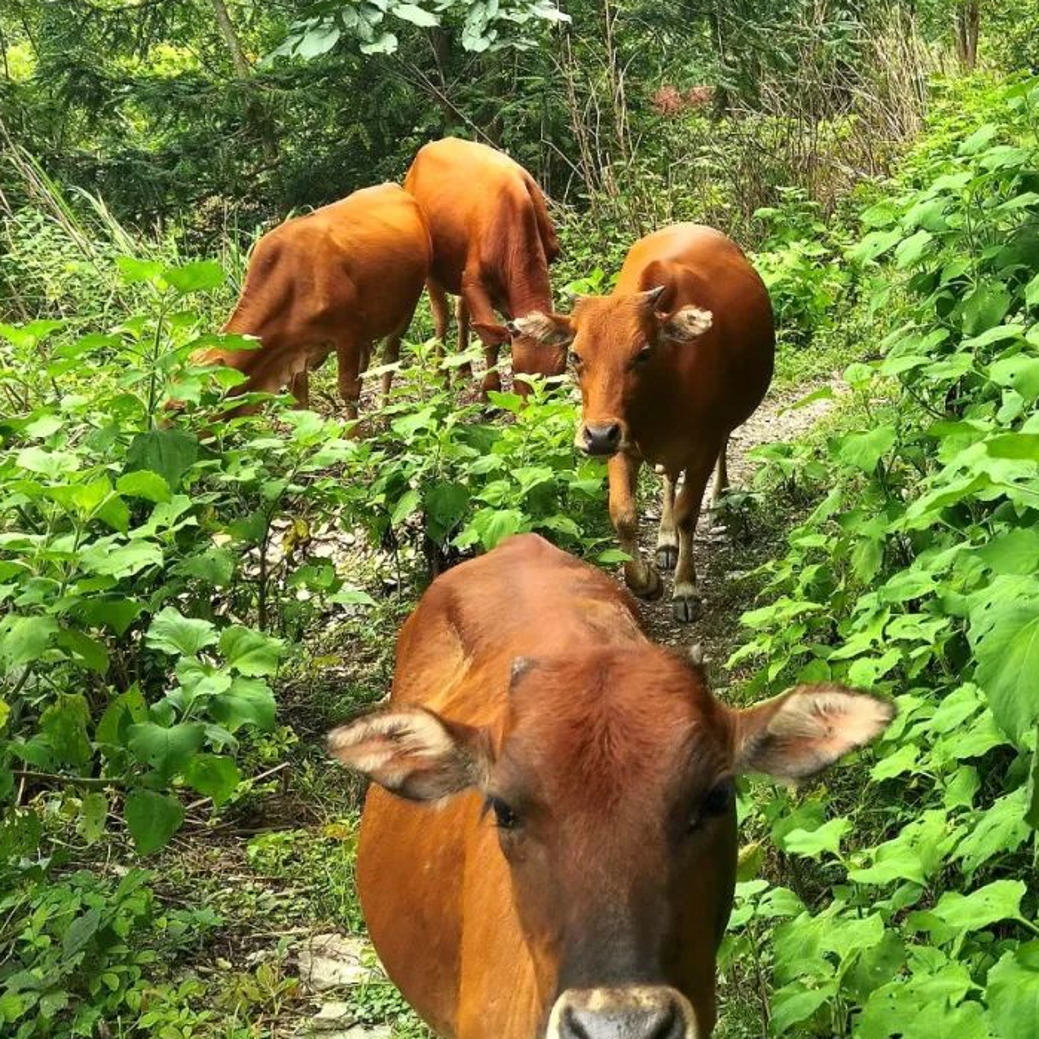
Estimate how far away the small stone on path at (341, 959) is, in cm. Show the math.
Opposite edges: (297, 968), (382, 968)
Physical size: about 24.2 cm
Size in the image = 382 - 297 = 85 px
Focal length: about 1230 px
Distance = focal length * physical size / size in the image = 1230 * 24.2 / 85 = 350.2 cm
